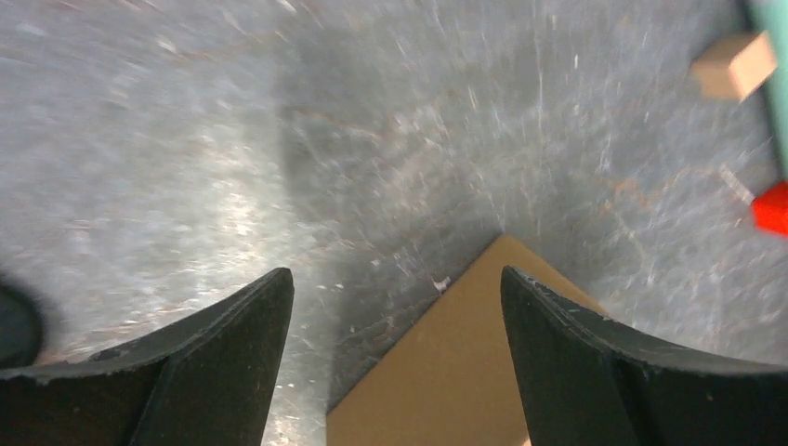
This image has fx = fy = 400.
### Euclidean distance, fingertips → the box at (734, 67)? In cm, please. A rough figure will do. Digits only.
23

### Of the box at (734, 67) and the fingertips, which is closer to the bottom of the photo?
the fingertips

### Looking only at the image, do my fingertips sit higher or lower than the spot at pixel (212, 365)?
higher

